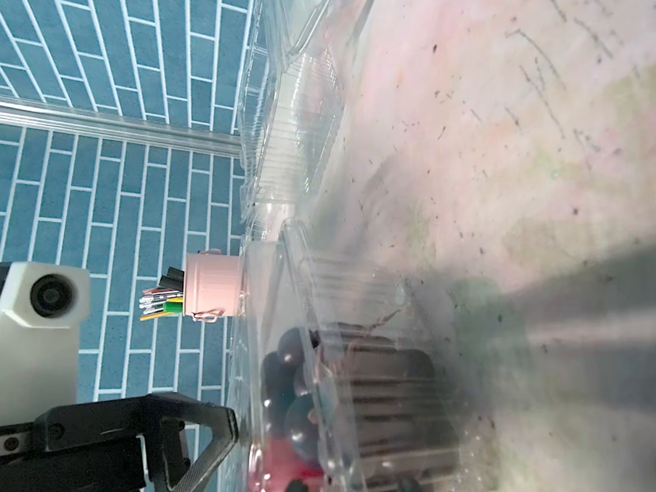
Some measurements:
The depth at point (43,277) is 7.9 inches.
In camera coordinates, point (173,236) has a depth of 30.6 inches.
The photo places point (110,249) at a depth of 29.2 inches.
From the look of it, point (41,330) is 7.7 inches from the camera.
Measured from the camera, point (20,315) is 7.4 inches away.
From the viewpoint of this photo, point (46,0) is 22.3 inches away.
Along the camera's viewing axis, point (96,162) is 30.9 inches out.
